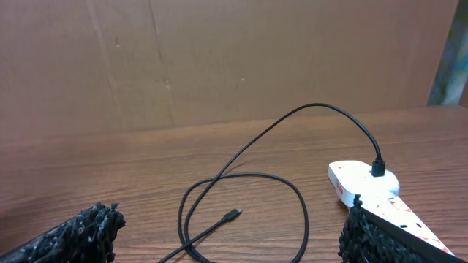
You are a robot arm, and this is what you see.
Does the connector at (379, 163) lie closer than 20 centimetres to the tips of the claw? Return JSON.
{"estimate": false}

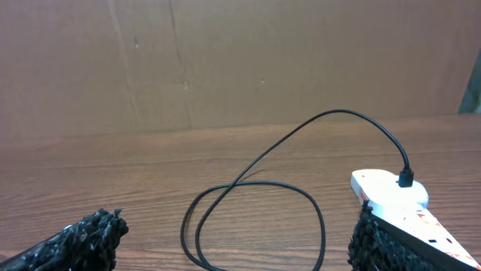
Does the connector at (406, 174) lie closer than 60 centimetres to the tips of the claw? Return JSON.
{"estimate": true}

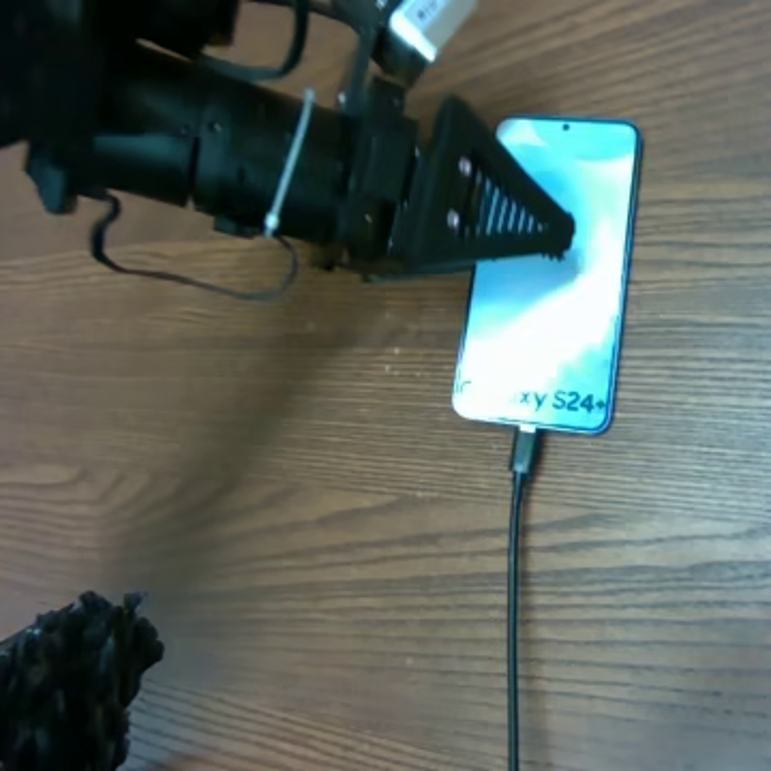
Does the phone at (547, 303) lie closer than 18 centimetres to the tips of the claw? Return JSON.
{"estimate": false}

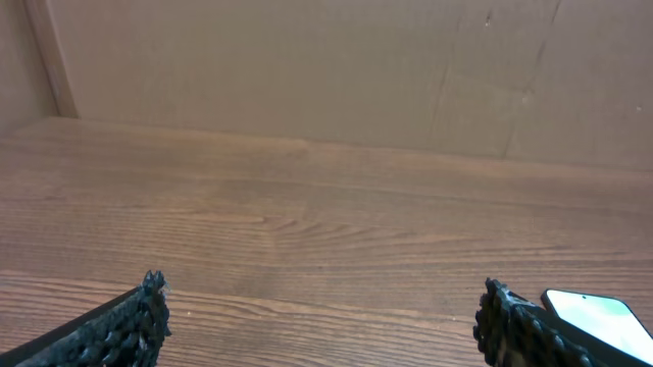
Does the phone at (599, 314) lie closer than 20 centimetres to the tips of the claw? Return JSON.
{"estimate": false}

